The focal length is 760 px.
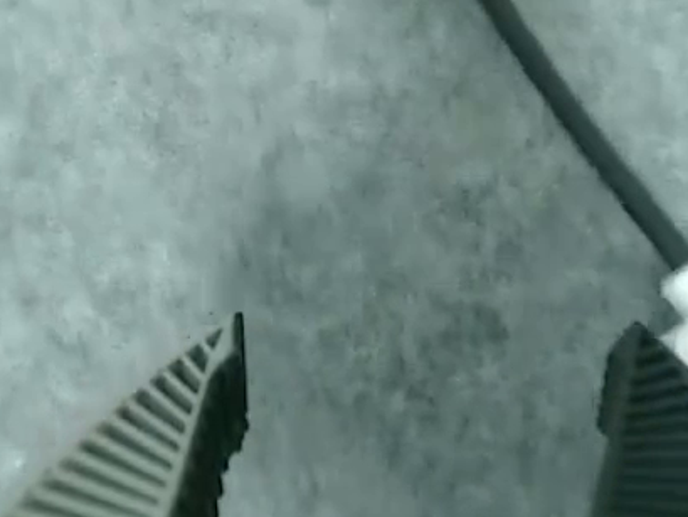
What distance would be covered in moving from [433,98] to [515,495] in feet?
0.249

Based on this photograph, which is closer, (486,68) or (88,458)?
(88,458)

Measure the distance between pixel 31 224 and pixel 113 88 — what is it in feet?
0.102

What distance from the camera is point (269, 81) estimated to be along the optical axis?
149mm

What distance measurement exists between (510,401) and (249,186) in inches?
2.50

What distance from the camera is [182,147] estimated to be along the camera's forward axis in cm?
14.7

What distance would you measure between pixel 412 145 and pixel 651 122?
0.155 ft

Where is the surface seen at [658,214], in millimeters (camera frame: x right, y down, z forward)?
(60, -8, 147)

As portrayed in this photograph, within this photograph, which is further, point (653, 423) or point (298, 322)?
point (298, 322)

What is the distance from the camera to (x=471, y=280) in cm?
14.5

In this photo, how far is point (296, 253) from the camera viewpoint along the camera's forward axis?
0.145 meters

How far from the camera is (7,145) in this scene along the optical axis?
0.146 metres

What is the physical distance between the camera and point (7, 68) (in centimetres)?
14.7

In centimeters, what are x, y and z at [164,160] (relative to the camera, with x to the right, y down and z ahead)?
(-3.5, -1.9, 14.6)

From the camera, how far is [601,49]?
15.1cm

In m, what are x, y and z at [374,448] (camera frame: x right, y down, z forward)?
(0.005, 0.035, 0.141)

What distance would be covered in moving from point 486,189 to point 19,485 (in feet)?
0.337

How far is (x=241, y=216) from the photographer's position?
5.73 inches

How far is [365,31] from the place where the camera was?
0.151m

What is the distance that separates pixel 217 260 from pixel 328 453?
4.1 centimetres

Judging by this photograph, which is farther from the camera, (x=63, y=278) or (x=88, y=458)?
(x=63, y=278)
